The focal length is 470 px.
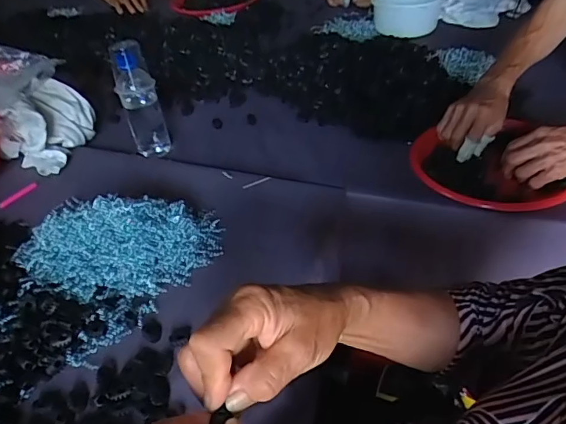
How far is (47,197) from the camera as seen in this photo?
2.529 feet

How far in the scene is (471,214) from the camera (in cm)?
65.5

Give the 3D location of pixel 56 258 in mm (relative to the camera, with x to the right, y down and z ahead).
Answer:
(-275, 57, 559)

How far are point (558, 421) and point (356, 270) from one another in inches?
19.48

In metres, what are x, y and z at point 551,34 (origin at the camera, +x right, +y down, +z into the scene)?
(0.442, -0.291, 0.797)

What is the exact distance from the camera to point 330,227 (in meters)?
0.711

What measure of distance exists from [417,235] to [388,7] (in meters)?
0.680

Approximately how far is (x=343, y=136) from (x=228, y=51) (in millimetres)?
414

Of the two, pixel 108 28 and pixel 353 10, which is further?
pixel 353 10

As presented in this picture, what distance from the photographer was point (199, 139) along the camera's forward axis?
2.782 ft

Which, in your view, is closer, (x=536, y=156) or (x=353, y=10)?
(x=536, y=156)

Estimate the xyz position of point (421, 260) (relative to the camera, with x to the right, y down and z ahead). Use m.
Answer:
(0.210, 0.074, 0.709)

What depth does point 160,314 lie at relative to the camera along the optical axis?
0.531 metres

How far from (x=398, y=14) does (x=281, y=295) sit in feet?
3.363

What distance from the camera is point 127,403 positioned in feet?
1.447

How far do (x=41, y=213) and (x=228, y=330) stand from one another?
642 mm

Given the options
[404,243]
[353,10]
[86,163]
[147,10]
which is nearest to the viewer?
[404,243]

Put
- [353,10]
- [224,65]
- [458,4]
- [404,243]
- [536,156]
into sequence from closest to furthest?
[536,156], [404,243], [224,65], [458,4], [353,10]

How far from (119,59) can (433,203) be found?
20.46 inches

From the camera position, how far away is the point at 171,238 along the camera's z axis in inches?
23.34

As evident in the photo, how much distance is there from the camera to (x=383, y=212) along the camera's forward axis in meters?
0.695

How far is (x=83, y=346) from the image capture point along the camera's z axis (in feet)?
1.631

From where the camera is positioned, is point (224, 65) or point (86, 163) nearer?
point (86, 163)
